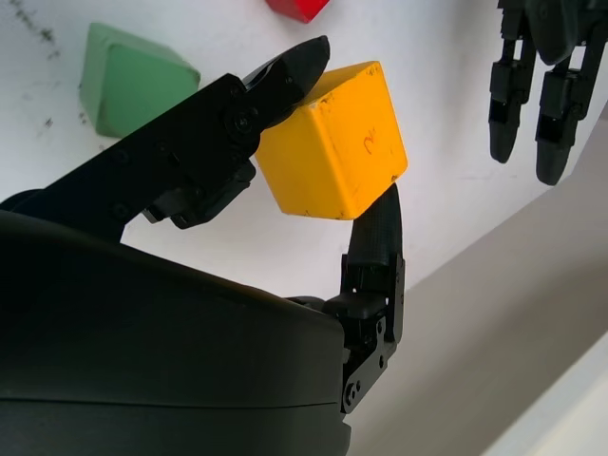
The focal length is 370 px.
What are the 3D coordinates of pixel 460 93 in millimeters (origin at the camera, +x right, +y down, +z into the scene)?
(174, -159, 437)

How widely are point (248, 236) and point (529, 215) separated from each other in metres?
0.738

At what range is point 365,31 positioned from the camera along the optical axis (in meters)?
0.311

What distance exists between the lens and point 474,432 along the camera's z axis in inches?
31.82

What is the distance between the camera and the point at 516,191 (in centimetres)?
72.7

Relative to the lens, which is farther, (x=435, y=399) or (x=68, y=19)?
(x=435, y=399)

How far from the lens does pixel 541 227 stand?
2.988 feet

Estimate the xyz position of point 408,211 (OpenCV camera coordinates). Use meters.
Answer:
(0.137, -0.025, 0.536)

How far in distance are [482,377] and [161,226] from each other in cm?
83.4

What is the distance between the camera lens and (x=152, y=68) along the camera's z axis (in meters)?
0.191

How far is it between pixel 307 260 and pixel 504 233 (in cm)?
56.8

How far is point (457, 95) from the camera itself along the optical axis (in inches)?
17.17

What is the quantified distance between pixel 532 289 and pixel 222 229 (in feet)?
2.949

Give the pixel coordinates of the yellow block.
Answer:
(332, 142)

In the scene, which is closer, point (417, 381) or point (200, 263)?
point (200, 263)

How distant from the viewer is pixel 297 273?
0.471 meters

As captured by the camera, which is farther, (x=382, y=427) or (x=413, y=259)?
(x=382, y=427)

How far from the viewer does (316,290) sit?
0.523 m
